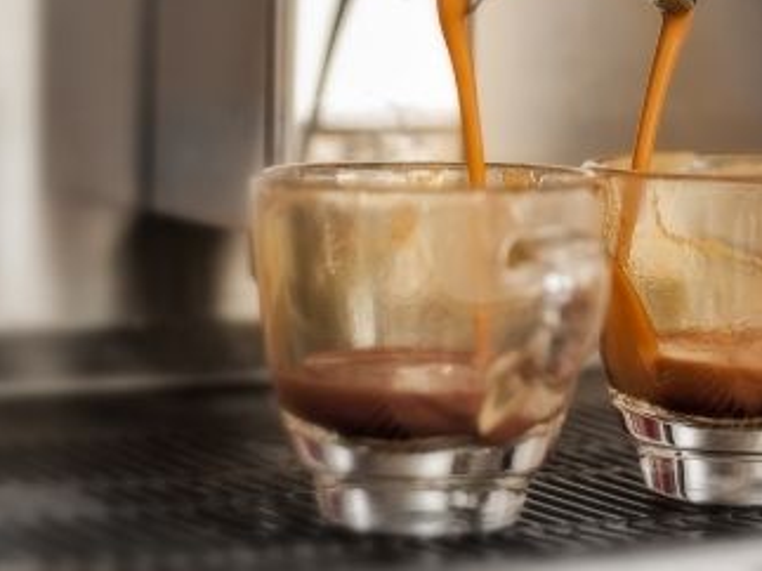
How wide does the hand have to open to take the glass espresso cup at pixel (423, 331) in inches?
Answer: 2.5 inches
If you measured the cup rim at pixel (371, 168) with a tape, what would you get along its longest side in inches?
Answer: 2.4 inches
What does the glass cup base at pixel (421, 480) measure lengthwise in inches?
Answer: 1.5 inches
